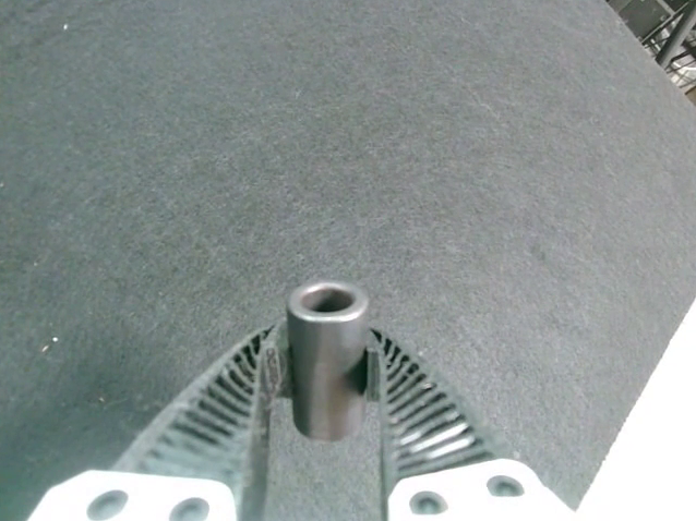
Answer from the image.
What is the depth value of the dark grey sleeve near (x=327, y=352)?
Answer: 11.7 cm.
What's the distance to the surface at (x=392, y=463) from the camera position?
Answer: 8.5 cm.
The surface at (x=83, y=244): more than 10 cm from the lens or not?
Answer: Yes.
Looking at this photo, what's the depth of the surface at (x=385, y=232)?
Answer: 21.6 cm.
